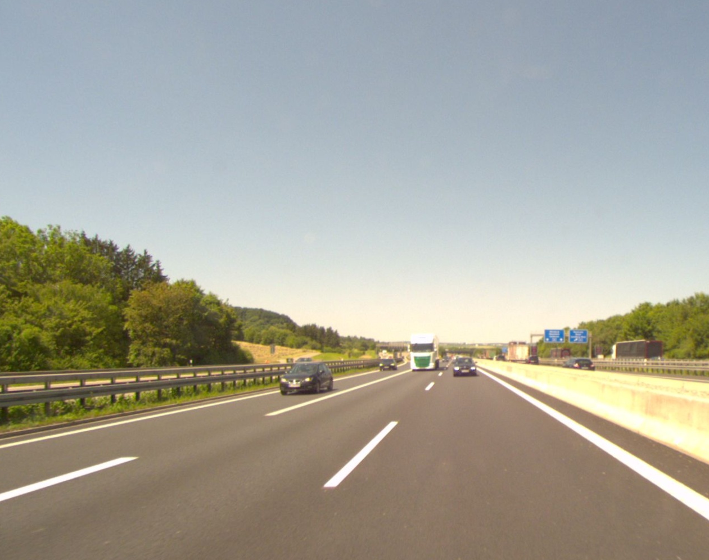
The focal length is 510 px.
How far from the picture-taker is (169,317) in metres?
56.8

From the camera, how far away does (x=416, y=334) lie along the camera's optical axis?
56.1 meters

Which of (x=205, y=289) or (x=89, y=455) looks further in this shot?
(x=205, y=289)

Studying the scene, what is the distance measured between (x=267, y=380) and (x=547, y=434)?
1001 inches

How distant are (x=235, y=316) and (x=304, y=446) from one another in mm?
59881

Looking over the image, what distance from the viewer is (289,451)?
9.50 meters

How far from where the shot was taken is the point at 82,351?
44104 millimetres

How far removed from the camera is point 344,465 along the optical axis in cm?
789

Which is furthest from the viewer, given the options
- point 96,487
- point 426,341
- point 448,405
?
point 426,341

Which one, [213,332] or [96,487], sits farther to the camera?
[213,332]

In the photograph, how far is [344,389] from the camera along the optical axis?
26.4m

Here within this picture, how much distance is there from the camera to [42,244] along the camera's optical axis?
66.2 meters

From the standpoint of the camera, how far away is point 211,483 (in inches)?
290

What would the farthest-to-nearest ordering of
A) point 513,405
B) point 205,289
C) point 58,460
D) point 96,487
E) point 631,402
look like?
point 205,289
point 513,405
point 58,460
point 631,402
point 96,487

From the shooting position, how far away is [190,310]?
61.3 meters

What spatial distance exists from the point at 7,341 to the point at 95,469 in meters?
33.3

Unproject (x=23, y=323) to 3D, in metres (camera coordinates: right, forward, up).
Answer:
(-21.11, 39.67, -3.34)

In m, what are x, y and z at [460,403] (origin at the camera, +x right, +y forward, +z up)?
(3.63, 16.47, -4.13)

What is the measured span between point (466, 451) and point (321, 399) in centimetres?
1307

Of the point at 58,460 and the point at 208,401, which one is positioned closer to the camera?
the point at 58,460

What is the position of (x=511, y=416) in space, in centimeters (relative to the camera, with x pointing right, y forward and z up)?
(412, 1241, -351)

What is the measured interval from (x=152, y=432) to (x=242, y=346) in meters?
59.0

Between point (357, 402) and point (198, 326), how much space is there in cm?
4479
